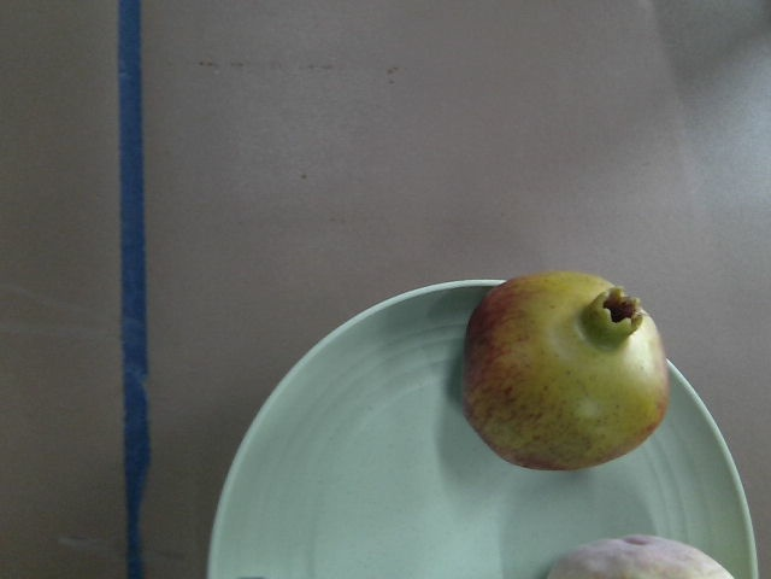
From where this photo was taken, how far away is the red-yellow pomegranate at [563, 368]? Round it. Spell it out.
Eight inches.
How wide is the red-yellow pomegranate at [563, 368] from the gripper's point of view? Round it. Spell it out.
Three inches.
